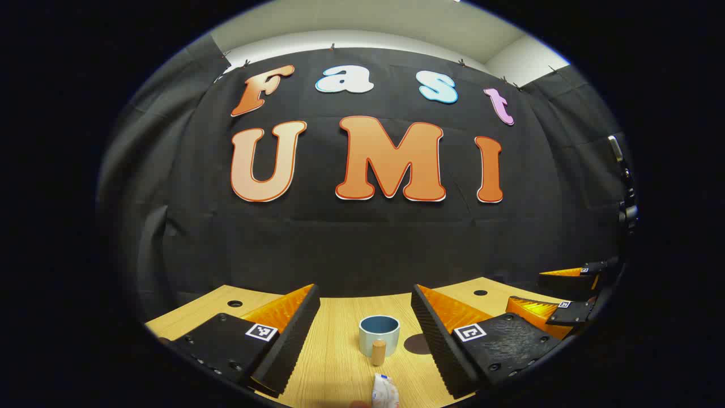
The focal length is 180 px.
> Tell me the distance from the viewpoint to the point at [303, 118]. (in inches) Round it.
23 inches.
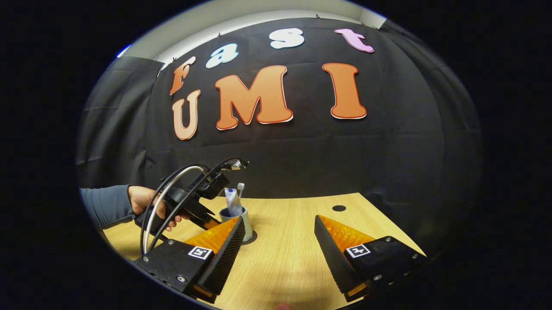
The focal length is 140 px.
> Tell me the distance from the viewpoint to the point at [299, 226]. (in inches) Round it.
14 inches.
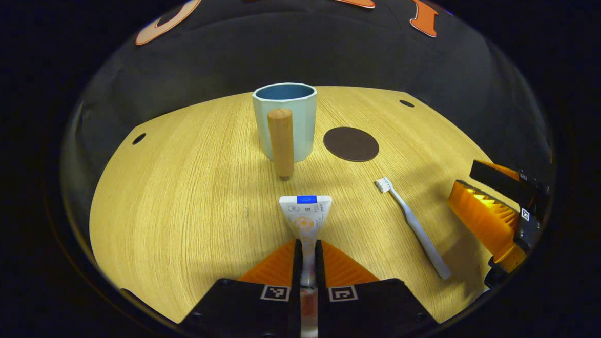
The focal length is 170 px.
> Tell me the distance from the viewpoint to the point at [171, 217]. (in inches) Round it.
7 inches.
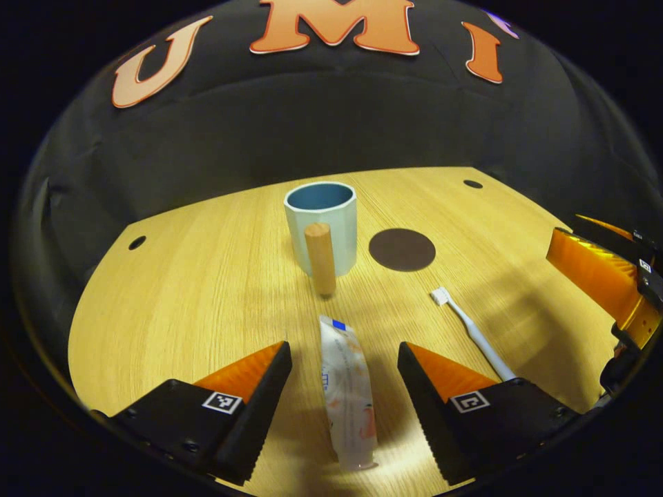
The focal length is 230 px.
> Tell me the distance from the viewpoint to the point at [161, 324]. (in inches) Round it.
8 inches.
